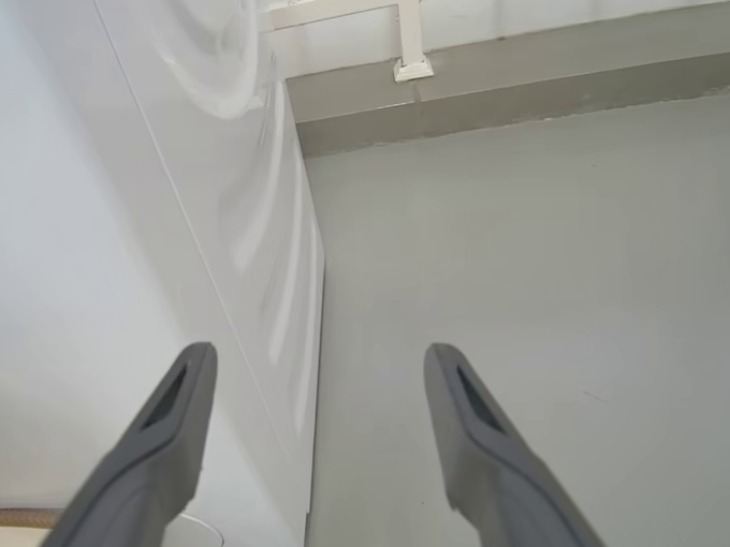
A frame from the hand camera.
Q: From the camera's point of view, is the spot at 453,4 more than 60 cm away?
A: Yes
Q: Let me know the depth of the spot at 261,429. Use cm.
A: 36.1 cm, roughly.
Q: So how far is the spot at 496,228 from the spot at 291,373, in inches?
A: Roughly 16.3 in in a straight line.
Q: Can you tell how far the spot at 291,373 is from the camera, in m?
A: Approximately 0.471 m.
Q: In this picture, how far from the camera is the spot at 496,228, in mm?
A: 763 mm from the camera.
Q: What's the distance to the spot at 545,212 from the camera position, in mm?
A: 776 mm, roughly.
